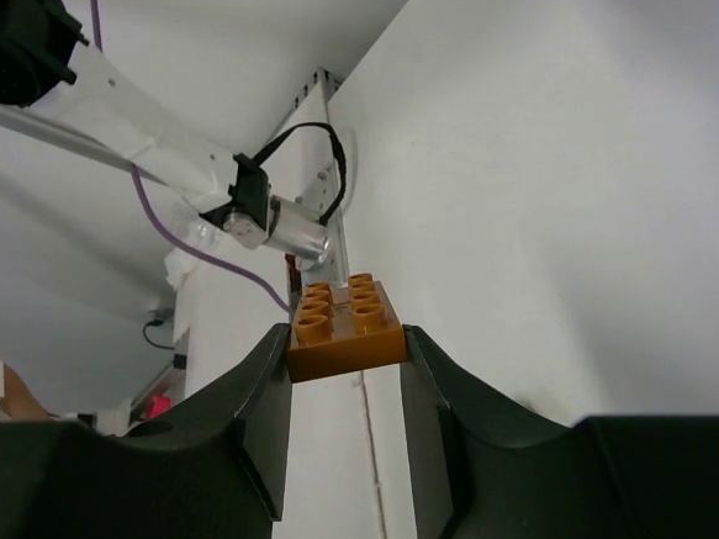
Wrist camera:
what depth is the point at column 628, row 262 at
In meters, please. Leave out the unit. 0.321
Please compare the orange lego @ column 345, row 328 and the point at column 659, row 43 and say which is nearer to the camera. orange lego @ column 345, row 328
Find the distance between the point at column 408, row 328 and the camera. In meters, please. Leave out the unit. 0.139
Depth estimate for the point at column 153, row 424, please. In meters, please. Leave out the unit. 0.076
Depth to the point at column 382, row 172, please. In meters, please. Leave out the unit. 0.587
